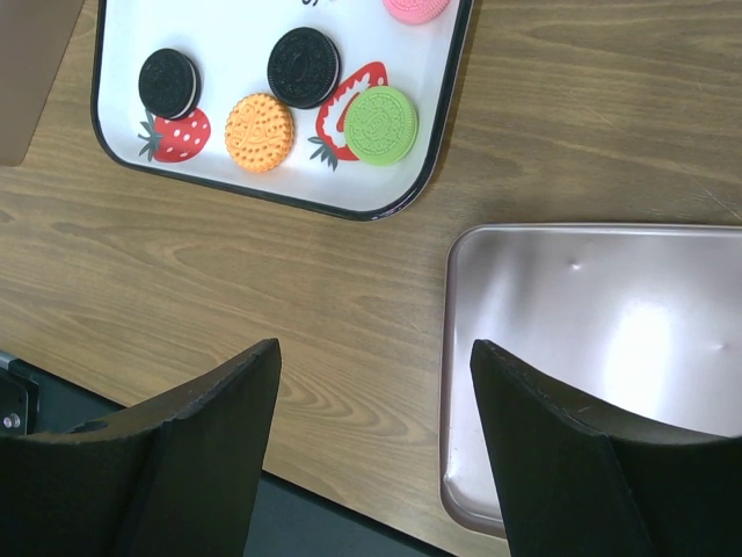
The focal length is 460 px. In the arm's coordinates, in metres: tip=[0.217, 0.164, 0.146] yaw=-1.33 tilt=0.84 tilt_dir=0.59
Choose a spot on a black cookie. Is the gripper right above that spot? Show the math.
Black cookie: pixel (305, 58)
Where the gripper would land: (454, 286)
Error right in the picture ~ -0.090 m
Error up in the picture ~ 0.137 m
Picture right, in the arm's axes = (cos(yaw), sin(yaw)) = (cos(-1.33), sin(-1.33)) = (0.238, -0.971)
Picture up, in the arm's axes = (-sin(yaw), cos(yaw)) = (0.971, 0.238)
Move = error right * picture right + error up * picture up = -0.090 * (0.238, -0.971) + 0.137 * (0.971, 0.238) = (0.112, 0.120) m
Goal = tip + move = (0.217, 0.164) + (0.112, 0.120) = (0.329, 0.284) m
Distance to move = sqrt(0.112**2 + 0.120**2) = 0.164 m
Lined up (within 0.02 m)? 0.164 >= 0.02, so no
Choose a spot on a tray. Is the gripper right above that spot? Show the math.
Tray: pixel (227, 37)
Where the gripper would land: (454, 286)
Error right in the picture ~ -0.154 m
Error up in the picture ~ 0.164 m
Picture right, in the arm's axes = (cos(yaw), sin(yaw)) = (cos(-1.33), sin(-1.33)) = (0.238, -0.971)
Picture up, in the arm's axes = (-sin(yaw), cos(yaw)) = (0.971, 0.238)
Move = error right * picture right + error up * picture up = -0.154 * (0.238, -0.971) + 0.164 * (0.971, 0.238) = (0.123, 0.189) m
Goal = tip + move = (0.217, 0.164) + (0.123, 0.189) = (0.340, 0.353) m
Distance to move = sqrt(0.123**2 + 0.189**2) = 0.225 m
Lined up (within 0.02 m)? 0.225 >= 0.02, so no
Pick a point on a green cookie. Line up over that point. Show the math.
Green cookie: pixel (383, 116)
Where the gripper would land: (454, 286)
Error right in the picture ~ -0.040 m
Error up in the picture ~ 0.100 m
Picture right, in the arm's axes = (cos(yaw), sin(yaw)) = (cos(-1.33), sin(-1.33)) = (0.238, -0.971)
Picture up, in the arm's axes = (-sin(yaw), cos(yaw)) = (0.971, 0.238)
Move = error right * picture right + error up * picture up = -0.040 * (0.238, -0.971) + 0.100 * (0.971, 0.238) = (0.088, 0.063) m
Goal = tip + move = (0.217, 0.164) + (0.088, 0.063) = (0.305, 0.227) m
Distance to move = sqrt(0.088**2 + 0.063**2) = 0.108 m
Lined up to begin with (within 0.02 m)? 0.108 >= 0.02, so no
